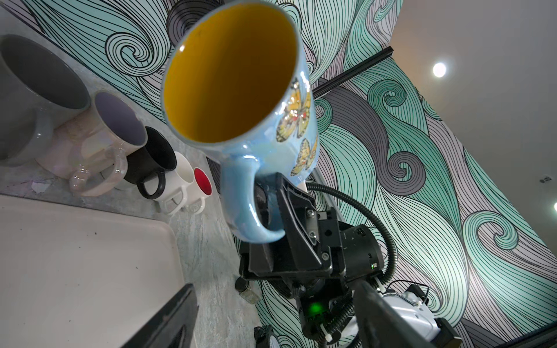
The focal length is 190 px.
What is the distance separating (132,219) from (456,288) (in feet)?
3.244

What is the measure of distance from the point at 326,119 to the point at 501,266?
30.85 inches

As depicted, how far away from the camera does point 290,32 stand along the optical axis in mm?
105

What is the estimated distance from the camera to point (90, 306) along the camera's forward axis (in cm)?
25.3

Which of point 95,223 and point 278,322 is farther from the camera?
point 278,322

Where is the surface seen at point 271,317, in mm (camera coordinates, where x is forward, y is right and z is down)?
(727, -12, 486)

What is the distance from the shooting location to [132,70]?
52.3 cm

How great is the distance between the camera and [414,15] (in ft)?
2.519

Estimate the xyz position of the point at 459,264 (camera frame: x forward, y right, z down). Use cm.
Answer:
(68.4, 65.1, 28.4)

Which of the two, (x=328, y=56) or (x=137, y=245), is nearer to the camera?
(x=137, y=245)

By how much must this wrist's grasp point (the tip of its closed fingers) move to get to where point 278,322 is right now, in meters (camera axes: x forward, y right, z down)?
(0.626, 0.015, 0.451)

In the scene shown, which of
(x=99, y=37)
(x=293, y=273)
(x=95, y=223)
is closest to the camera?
(x=293, y=273)

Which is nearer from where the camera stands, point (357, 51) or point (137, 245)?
point (137, 245)

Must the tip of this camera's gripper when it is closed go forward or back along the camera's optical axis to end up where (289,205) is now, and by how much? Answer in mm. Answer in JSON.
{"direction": "forward", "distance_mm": 50}

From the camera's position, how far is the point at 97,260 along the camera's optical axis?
0.285 metres

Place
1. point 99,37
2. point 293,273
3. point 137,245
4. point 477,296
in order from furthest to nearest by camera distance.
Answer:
point 477,296 → point 99,37 → point 137,245 → point 293,273

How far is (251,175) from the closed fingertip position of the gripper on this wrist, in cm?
5.4

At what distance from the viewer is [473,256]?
2.235 feet

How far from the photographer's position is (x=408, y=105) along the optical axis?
811mm

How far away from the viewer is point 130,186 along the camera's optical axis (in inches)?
15.80

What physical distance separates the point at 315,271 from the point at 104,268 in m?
0.317

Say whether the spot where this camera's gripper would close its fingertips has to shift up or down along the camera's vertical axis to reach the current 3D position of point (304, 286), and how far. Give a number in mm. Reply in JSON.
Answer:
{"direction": "down", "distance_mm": 51}

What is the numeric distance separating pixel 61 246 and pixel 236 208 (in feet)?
1.007

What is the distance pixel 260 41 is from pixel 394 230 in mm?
813

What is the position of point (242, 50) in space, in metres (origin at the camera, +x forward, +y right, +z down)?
(0.131, -0.022, -0.080)

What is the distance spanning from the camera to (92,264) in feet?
0.908

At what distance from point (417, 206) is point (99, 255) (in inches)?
36.14
